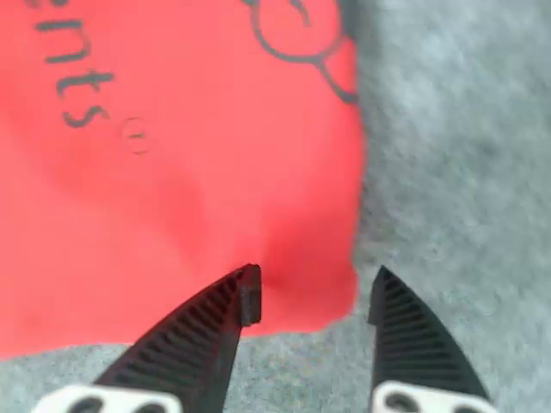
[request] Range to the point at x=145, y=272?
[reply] Roughly 5.9 inches.
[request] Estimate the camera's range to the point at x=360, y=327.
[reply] Roughly 6.8 inches.
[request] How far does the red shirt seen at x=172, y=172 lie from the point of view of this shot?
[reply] Roughly 5.4 inches.
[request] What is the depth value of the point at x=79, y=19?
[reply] Roughly 4.9 inches.
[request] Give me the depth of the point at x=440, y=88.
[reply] Roughly 5.4 inches.
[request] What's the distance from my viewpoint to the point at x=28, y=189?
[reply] Roughly 5.6 inches.
